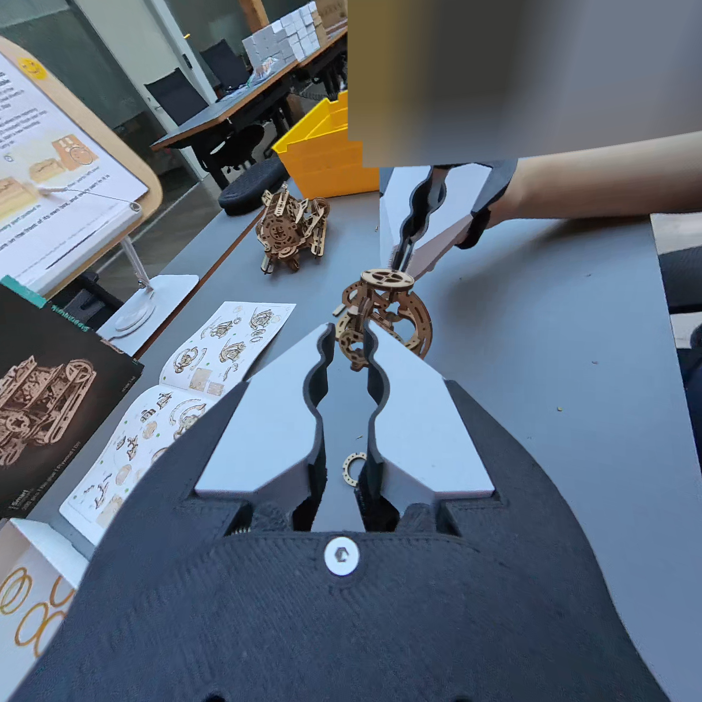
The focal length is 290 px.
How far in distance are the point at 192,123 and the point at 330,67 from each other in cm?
213.8

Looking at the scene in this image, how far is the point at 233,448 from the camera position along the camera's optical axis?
74mm

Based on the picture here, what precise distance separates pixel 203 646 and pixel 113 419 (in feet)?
1.429

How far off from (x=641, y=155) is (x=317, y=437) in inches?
14.20

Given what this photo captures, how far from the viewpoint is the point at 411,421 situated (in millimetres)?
81

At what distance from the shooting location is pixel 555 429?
0.200 m

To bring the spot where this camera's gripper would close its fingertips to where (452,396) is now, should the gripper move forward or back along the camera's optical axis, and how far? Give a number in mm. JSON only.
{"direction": "back", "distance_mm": 64}

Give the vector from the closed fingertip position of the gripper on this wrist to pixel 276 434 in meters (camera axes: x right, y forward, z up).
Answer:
(-0.019, -0.075, -0.036)

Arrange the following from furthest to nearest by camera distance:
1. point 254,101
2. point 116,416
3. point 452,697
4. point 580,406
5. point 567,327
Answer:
point 254,101
point 116,416
point 567,327
point 580,406
point 452,697

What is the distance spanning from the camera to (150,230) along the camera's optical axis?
142.37 inches

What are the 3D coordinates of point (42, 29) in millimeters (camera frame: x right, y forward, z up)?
(-3041, 2901, 3171)

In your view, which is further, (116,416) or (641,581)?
(116,416)

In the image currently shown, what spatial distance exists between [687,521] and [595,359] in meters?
0.104

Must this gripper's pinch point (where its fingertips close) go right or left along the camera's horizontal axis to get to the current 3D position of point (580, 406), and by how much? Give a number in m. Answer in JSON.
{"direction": "right", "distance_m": 0.159}

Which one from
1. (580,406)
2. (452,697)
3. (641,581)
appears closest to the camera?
(452,697)

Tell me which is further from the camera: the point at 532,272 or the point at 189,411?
the point at 189,411

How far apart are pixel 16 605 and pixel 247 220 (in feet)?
2.033

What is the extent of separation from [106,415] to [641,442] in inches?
20.82

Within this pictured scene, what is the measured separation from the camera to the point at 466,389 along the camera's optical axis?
0.238 metres

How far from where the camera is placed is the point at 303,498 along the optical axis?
7.6 cm

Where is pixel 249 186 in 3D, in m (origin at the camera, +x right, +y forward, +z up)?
(-0.216, 0.629, 0.352)

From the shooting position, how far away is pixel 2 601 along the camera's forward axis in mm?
266

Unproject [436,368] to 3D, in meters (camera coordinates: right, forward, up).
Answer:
(0.075, 0.260, -0.015)

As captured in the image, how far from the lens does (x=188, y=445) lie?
0.074 m

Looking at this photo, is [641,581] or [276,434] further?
[641,581]

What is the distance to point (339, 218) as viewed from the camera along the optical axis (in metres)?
0.488

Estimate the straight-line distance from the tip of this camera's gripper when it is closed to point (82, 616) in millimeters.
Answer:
127
